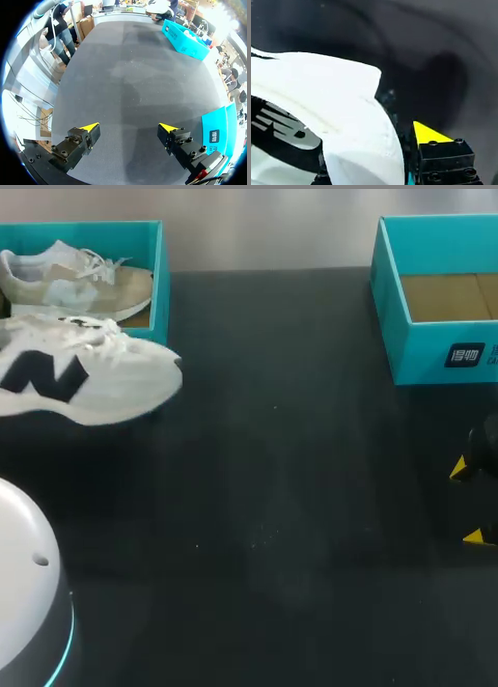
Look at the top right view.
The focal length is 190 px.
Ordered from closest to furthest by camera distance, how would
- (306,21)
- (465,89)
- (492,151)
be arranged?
(306,21)
(465,89)
(492,151)

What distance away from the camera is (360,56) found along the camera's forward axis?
357mm

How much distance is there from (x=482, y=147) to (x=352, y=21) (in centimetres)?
42.7

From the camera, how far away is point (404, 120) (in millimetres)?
384

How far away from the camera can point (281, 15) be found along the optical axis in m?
0.332

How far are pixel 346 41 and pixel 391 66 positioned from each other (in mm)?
97

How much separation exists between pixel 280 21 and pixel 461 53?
1.262 ft

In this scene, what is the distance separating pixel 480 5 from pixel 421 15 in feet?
0.503

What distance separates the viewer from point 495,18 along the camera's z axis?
0.361 m

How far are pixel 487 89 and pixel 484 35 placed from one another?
0.409 feet

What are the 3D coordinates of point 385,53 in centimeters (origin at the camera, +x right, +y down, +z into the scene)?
(2.1, -7.4, 35.9)

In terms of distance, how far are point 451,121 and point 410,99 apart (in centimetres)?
11.0

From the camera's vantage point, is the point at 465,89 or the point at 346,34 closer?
the point at 346,34

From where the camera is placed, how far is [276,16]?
1.090 ft

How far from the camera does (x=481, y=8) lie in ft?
1.162

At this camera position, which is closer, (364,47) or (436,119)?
(364,47)

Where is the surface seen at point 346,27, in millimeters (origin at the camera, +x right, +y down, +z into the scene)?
(-54, -121, 346)

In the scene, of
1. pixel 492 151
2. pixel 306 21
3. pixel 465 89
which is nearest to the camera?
pixel 306 21

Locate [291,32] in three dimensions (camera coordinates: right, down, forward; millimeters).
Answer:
(-168, -108, 340)

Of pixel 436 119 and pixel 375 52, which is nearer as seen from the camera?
pixel 375 52

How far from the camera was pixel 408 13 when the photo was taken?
348 millimetres

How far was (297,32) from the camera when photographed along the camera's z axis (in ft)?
1.119

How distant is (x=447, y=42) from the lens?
363 millimetres
